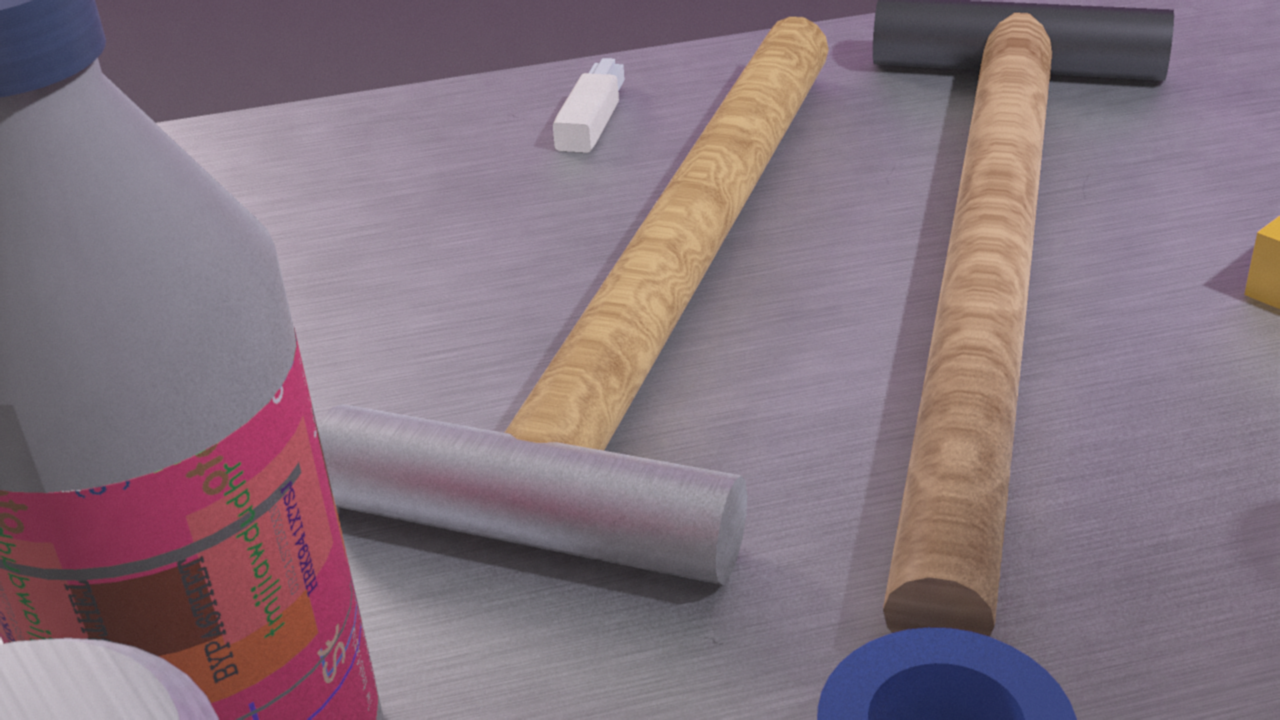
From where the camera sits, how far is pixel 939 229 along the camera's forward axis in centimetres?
50.6

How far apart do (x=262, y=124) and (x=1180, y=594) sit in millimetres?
390

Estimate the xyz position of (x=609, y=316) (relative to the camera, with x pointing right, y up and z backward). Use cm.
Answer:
(-0.9, 1.2, -43.0)

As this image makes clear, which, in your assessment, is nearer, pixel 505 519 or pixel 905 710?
pixel 905 710

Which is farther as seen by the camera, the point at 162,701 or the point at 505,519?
the point at 505,519

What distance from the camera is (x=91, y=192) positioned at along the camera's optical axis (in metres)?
0.237

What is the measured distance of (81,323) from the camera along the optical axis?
9.34 inches

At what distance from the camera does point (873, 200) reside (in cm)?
52.3

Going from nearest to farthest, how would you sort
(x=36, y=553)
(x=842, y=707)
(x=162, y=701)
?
(x=162, y=701) → (x=36, y=553) → (x=842, y=707)

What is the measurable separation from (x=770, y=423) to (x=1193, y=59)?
0.281m

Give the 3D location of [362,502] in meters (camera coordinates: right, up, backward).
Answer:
(-0.071, -0.037, -0.393)

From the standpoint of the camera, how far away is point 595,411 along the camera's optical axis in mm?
403

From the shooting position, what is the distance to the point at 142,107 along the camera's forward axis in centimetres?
261.9

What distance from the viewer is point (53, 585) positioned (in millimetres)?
260

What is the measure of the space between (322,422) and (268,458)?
12.9cm

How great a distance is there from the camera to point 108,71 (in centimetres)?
274.8

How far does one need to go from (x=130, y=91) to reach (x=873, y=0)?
1339 millimetres
